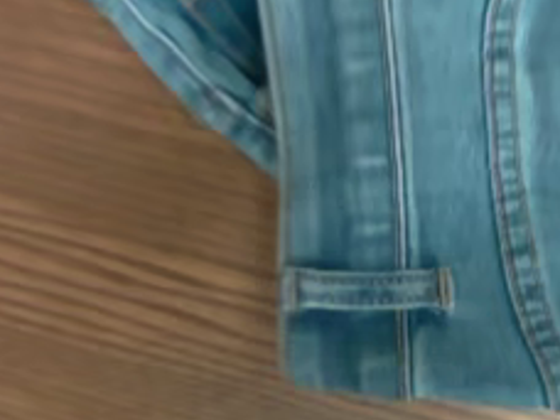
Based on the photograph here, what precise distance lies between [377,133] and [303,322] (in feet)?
0.227

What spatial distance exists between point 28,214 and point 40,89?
0.146ft

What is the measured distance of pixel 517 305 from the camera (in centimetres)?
26.6

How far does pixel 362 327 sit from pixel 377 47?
95 mm

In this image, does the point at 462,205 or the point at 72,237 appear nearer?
the point at 462,205

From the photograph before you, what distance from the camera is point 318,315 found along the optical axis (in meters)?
0.272

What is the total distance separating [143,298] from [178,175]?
1.80 inches

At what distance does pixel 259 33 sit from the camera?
27.7cm

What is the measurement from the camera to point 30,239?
0.303 meters

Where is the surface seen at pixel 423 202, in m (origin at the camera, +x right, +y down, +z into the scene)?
(0.049, -0.002, 0.270)

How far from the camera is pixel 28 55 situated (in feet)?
0.990

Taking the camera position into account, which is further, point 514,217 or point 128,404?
point 128,404

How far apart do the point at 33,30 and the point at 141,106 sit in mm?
46

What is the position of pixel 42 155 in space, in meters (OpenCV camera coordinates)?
(-0.082, -0.018, 0.302)

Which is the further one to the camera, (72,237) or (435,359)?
(72,237)

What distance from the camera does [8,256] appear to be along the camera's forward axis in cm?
30.5

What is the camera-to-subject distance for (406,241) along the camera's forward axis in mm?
269

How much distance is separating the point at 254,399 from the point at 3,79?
14.3cm

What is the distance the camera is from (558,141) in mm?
262

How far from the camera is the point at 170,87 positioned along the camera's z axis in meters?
0.292

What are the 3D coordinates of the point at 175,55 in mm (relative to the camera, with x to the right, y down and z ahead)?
(-34, -53, 288)
